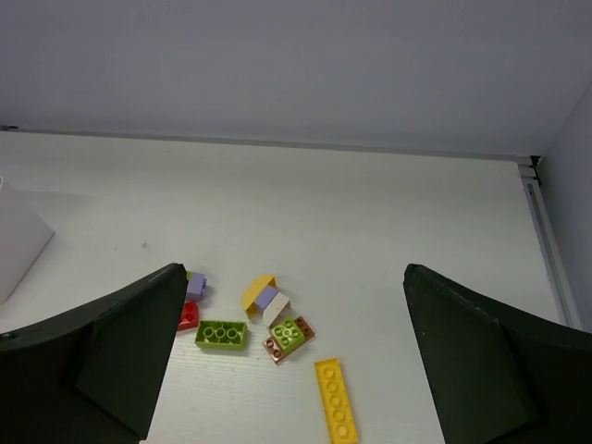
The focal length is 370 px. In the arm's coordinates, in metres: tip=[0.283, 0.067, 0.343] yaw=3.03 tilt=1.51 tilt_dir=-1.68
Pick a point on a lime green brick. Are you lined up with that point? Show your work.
Lime green brick: pixel (287, 332)
Spot straight below the gripper: (316, 418)
Gap right in the image ≈ -0.033 m
Gap up in the image ≈ 0.095 m
Image right, in the arm's axes = (cos(yaw), sin(yaw)) = (cos(3.03), sin(3.03)) = (-0.994, 0.111)
Image up, in the arm's axes = (-sin(yaw), cos(yaw)) = (-0.111, -0.994)
Move = gap right × image right + gap up × image up = -0.033 × (-0.994, 0.111) + 0.095 × (-0.111, -0.994) = (0.022, -0.098) m
Goal = tip + move = (0.283, 0.067) + (0.022, -0.098) = (0.305, -0.031) m
Length of the move = √(0.022² + (-0.098)²) = 0.100 m
Lined up (within 0.02 m)? 0.100 ≥ 0.02, so no
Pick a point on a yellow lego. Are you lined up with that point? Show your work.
Yellow lego: pixel (334, 395)
Spot straight below the gripper: (316, 418)
Gap right in the image ≈ 0.023 m
Gap up in the image ≈ 0.024 m
Image right, in the arm's axes = (cos(yaw), sin(yaw)) = (cos(3.03), sin(3.03)) = (-0.994, 0.111)
Image up, in the arm's axes = (-sin(yaw), cos(yaw)) = (-0.111, -0.994)
Move = gap right × image right + gap up × image up = 0.023 × (-0.994, 0.111) + 0.024 × (-0.111, -0.994) = (-0.026, -0.021) m
Goal = tip + move = (0.283, 0.067) + (-0.026, -0.021) = (0.257, 0.046) m
Length of the move = √((-0.026)² + (-0.021)²) = 0.033 m
Lined up (within 0.02 m)? 0.033 ≥ 0.02, so no
